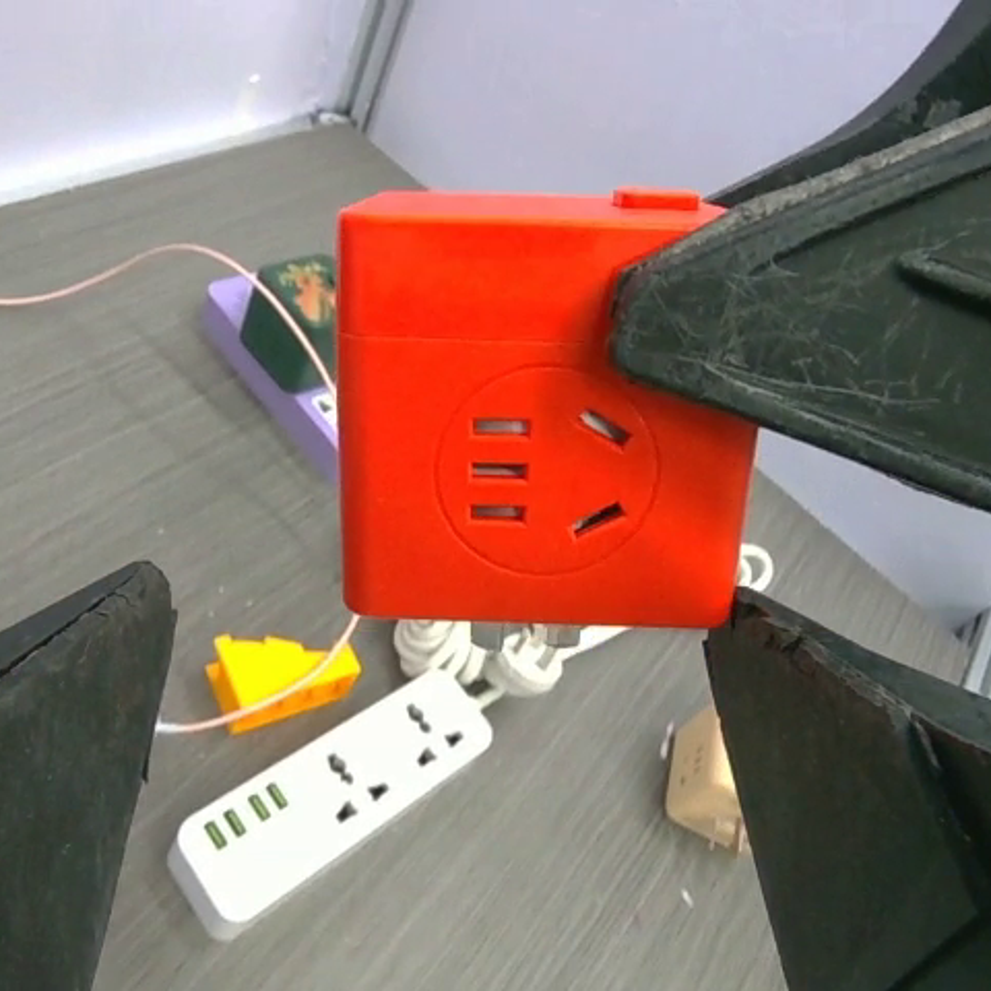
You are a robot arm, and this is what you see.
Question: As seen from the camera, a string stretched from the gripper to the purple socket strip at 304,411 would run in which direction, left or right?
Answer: left

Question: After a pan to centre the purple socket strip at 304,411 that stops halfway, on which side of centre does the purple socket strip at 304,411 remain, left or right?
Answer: left

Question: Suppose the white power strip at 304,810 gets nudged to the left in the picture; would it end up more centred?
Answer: no

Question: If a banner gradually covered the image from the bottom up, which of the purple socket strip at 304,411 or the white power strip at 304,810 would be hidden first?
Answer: the white power strip

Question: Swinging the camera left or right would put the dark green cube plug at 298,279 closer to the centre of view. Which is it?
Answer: left

